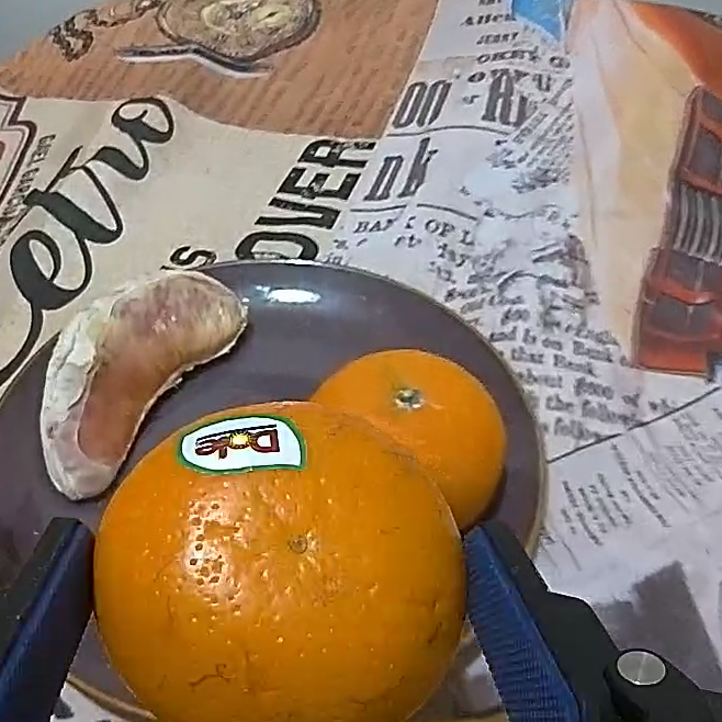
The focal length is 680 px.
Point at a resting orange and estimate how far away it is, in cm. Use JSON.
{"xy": [420, 418], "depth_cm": 18.7}
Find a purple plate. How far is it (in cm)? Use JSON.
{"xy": [525, 457], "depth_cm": 21.2}
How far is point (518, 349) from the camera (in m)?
0.255
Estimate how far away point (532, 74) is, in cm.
38.8
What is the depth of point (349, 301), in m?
0.276
